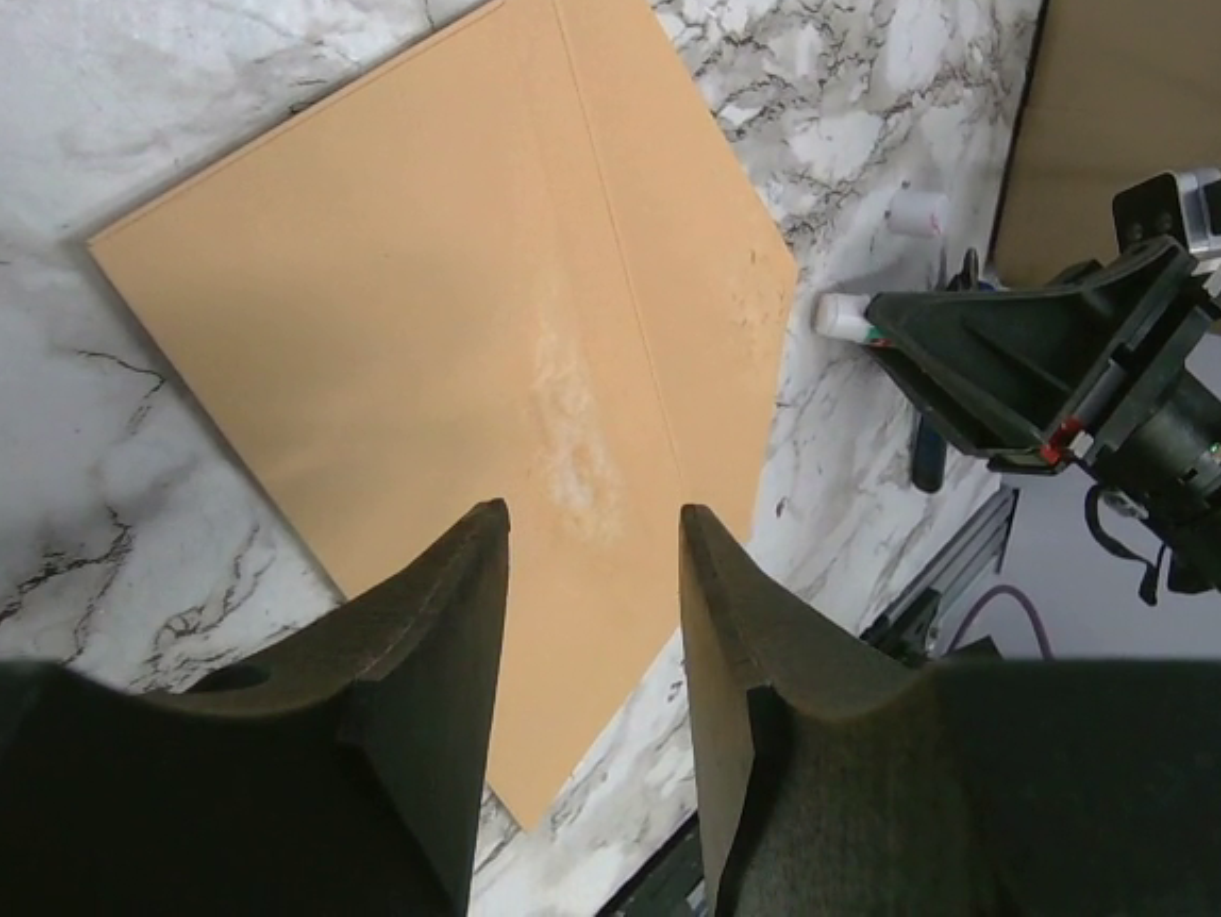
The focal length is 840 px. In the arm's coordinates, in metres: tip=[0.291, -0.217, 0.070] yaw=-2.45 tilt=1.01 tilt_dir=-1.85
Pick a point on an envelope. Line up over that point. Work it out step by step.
Envelope: pixel (498, 273)
Spot straight below the gripper: (396, 447)
Gap right in the picture ≈ 0.031 m
Gap up in the picture ≈ 0.033 m
Picture right, in the arm's axes = (cos(yaw), sin(yaw)) = (cos(-2.45), sin(-2.45)) = (-0.770, -0.638)
Picture up, in the arm's axes = (-sin(yaw), cos(yaw)) = (0.638, -0.770)
Move = gap right * picture right + gap up * picture up = 0.031 * (-0.770, -0.638) + 0.033 * (0.638, -0.770) = (-0.003, -0.045) m
Target = tip + move = (0.291, -0.217) + (-0.003, -0.045) = (0.288, -0.262) m
Distance to move = sqrt((-0.003)^2 + (-0.045)^2) = 0.045 m
Lined up already (within 0.02 m)? 0.045 >= 0.02, so no
